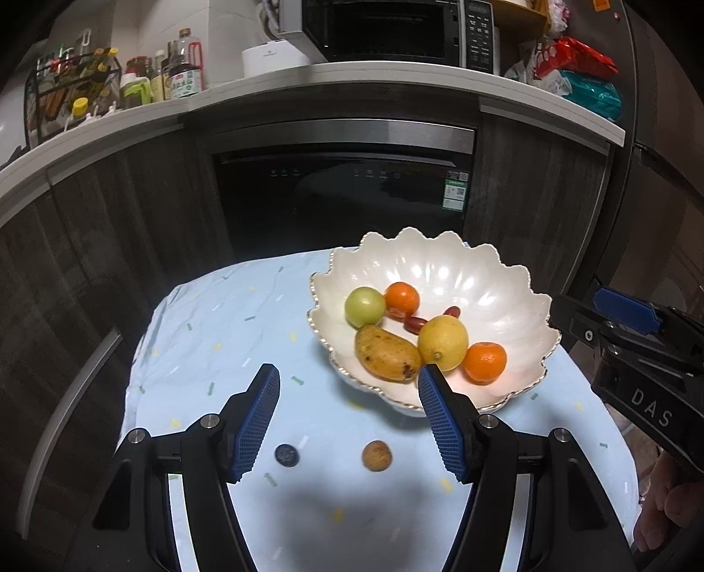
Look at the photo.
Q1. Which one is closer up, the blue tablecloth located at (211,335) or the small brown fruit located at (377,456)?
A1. small brown fruit

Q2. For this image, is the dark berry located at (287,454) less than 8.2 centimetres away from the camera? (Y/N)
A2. N

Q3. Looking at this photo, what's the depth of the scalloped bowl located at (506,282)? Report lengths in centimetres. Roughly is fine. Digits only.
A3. 32

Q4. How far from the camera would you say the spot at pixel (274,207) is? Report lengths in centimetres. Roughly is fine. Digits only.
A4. 60

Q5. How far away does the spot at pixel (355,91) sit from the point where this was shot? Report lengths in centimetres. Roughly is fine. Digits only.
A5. 39

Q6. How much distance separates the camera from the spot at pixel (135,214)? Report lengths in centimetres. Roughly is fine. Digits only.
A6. 40

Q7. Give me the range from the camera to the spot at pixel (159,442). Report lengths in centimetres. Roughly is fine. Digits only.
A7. 6

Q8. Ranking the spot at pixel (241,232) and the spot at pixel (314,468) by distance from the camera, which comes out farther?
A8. spot at pixel (241,232)

